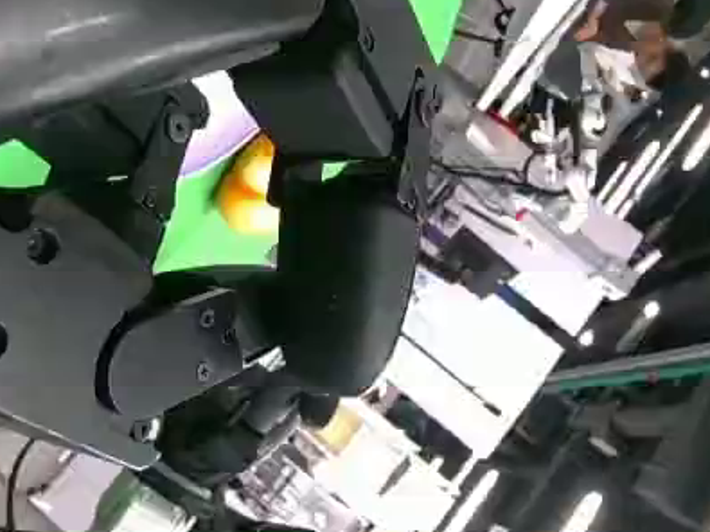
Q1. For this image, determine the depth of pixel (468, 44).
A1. around 11.6 feet

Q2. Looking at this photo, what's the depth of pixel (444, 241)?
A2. around 14.4 feet

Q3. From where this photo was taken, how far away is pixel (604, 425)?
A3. around 16.0 feet

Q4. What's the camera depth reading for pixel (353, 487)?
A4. around 13.4 feet

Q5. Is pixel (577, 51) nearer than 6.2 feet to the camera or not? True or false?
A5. false

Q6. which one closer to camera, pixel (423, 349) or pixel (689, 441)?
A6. pixel (689, 441)

